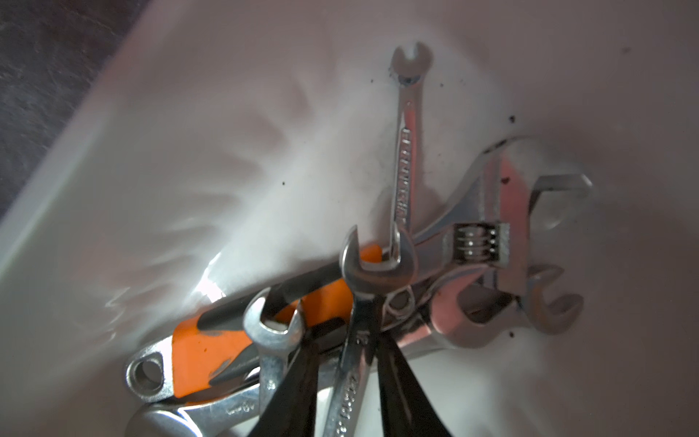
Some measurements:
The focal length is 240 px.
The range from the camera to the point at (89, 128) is 4 inches.
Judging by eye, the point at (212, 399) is 4 inches from the camera.
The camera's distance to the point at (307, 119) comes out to 4 inches.
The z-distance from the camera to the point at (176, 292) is 4 inches.
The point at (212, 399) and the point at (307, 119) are 5 inches apart.
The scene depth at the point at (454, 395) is 4 inches.
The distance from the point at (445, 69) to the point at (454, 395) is 5 inches.
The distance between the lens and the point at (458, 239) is 4 inches.
